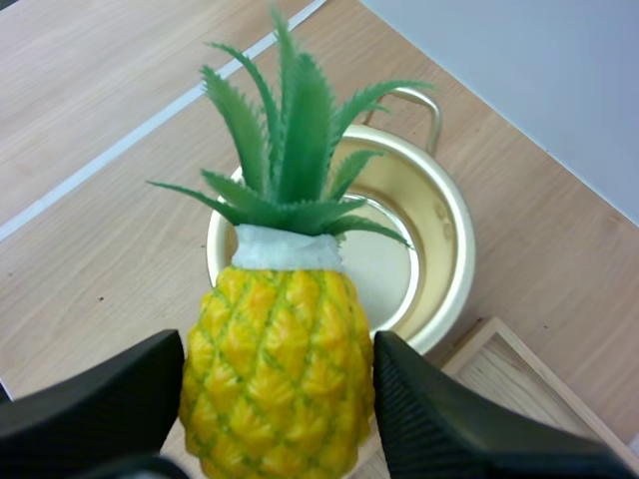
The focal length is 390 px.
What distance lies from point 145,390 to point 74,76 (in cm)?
39.8

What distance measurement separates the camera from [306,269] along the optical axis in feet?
0.343

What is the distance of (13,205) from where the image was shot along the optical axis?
1.106 feet

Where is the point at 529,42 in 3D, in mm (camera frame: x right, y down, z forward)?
(193, -187, 357)

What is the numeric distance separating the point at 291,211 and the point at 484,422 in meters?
0.065

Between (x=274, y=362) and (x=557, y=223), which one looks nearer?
(x=274, y=362)

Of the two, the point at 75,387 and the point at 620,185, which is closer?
the point at 75,387

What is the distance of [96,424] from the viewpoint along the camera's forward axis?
7.9 cm

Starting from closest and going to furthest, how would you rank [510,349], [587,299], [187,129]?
[510,349]
[587,299]
[187,129]

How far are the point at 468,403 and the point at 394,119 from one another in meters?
0.315

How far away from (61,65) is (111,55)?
50mm

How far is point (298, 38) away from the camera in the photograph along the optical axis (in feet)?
1.258

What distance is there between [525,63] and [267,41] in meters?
0.246

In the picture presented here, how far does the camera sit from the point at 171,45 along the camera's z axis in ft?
1.264

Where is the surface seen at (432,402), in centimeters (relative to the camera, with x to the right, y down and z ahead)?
(2.1, 3.1, 7.5)

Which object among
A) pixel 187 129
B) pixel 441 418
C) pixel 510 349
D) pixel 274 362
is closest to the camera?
pixel 441 418

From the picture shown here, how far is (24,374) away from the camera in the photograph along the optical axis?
0.963 feet

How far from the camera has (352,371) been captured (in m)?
0.101

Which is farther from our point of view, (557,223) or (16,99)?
(16,99)

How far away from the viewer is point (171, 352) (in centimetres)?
11.1

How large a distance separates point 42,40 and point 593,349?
576 millimetres

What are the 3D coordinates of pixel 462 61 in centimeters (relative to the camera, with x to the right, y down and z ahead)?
(13.1, -17.0, 35.8)

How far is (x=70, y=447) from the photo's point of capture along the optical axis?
72 millimetres
